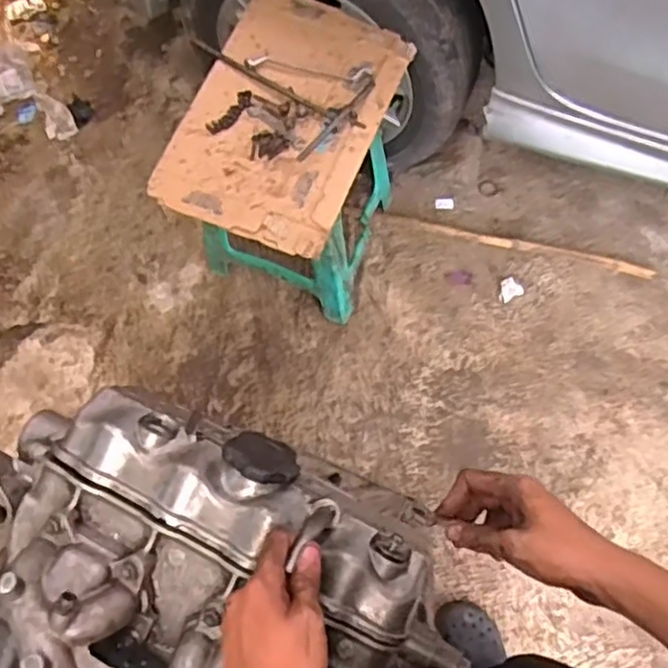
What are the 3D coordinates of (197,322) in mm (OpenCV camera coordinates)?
(-290, -25, 1463)

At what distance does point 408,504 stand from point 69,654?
0.44 meters

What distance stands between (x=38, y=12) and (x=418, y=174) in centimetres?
96.1

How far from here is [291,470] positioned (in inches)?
22.26

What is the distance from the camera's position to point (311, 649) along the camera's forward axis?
43.3cm

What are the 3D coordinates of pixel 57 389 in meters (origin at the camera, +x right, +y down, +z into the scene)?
(-0.564, 0.112, 1.405)

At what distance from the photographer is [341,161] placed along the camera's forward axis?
3.399ft

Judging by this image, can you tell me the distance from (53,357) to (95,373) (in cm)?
9.0

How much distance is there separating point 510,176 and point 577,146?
1.166 ft

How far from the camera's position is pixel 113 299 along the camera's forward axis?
1.48 meters

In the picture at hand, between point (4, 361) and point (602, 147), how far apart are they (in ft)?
3.96

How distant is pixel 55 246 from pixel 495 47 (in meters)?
0.98

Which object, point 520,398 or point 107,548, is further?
point 520,398

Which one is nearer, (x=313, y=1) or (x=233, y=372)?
(x=313, y=1)

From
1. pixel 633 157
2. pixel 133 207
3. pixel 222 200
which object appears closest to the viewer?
pixel 222 200

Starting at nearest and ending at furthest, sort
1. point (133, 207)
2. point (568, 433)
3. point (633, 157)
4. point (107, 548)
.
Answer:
point (107, 548)
point (633, 157)
point (568, 433)
point (133, 207)

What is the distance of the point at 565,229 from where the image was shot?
58.44 inches

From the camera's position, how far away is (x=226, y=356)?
143.8 centimetres

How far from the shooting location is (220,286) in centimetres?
148.1

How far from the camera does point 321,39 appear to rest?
110.1 cm

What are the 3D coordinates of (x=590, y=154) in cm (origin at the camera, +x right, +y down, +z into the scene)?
(44.2, -31.0, 118.7)

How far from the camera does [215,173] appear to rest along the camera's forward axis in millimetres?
1041

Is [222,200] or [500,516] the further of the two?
[222,200]
